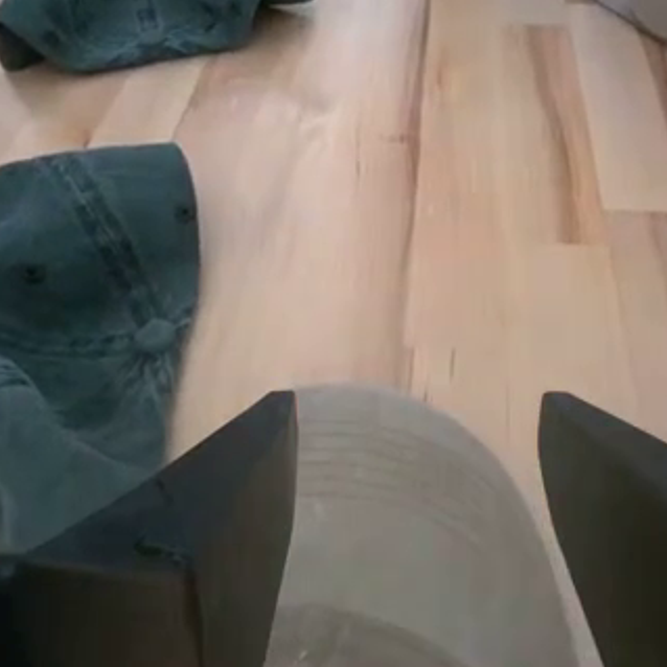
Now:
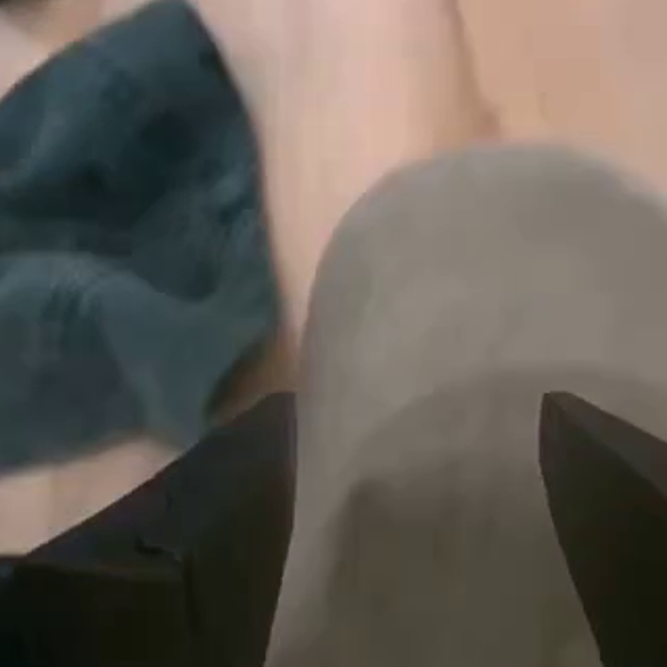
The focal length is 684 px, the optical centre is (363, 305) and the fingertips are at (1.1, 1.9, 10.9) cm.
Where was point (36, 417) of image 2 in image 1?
out of view
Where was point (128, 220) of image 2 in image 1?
[51, 324]
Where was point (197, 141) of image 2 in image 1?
[145, 276]
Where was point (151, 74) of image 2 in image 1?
[127, 208]
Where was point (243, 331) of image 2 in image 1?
[121, 478]
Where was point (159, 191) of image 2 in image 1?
[91, 309]
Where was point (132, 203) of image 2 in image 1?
[61, 311]
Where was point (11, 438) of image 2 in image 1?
out of view
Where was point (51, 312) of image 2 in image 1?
out of view
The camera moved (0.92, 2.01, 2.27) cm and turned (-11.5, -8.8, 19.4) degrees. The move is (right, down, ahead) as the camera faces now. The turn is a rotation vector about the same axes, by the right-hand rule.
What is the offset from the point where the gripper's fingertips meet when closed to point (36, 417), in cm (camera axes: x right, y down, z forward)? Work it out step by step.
In image 1: out of view, so can't triangulate
Estimated depth ≈ 24.3 cm
Right of the camera = (x - centre x) * depth / focal length = (36 - 363) * 24.3 / 684 = -11.6 cm
Down from the camera = (y - centre y) * depth / focal length = (417 - 305) * 24.3 / 684 = 4.0 cm
Offset = (right, down, depth) - fingertips = (-11.6, 4.0, 24.3) - (1.1, 1.9, 10.9) = (-12.7, 2.1, 13.4) cm
Would the fingertips close on that exact spot? no
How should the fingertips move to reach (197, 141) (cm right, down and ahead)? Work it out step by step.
In image 1: (145, 276)
Lens distortion: small
Without the rotation = (145, 276) rotated by (11.5, 8.8, -19.4) degrees = (232, 198)
Disparity in y = 198 - 141 = 57 px
Pixels from centre = 198 - 305 = -107 px
Depth = (focal length * move down - pixels from centre * move ahead) / disparity = (684 * 2.01 - (-107) * 2.27) / 57 = (1374.84 - (-242.89)) / 57 = 1617.73 / 57 = 28.4 cm
Right of the camera = (x - centre x) * depth / focal length = (197 - 363) * 28.4 / 684 = -6.9 cm
Down from the camera = (y - centre y) * depth / focal length = (141 - 305) * 28.4 / 684 = -6.8 cm
Offset = (right, down, depth) - fingertips = (-6.9, -6.8, 28.4) - (1.1, 1.9, 10.9) = (-8.0, -8.7, 17.5) cm
Would the fingertips close on that exact spot? no
